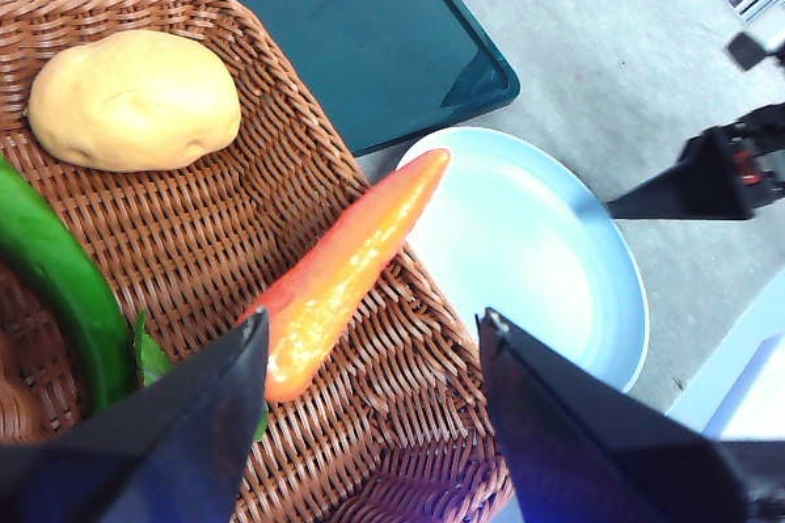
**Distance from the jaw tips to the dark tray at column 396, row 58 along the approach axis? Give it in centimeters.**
Roughly 36.0 centimeters.

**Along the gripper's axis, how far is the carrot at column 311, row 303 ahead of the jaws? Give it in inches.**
Close to 4.0 inches.

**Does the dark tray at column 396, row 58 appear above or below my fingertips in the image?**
In the image, the dark tray at column 396, row 58 is above the fingertips.

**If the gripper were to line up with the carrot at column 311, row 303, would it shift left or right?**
Left for the carrot at column 311, row 303.

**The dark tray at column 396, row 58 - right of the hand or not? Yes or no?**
yes

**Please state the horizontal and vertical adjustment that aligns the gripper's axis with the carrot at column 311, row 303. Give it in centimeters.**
Shift 2.7 centimeters left and 5.1 centimeters down.

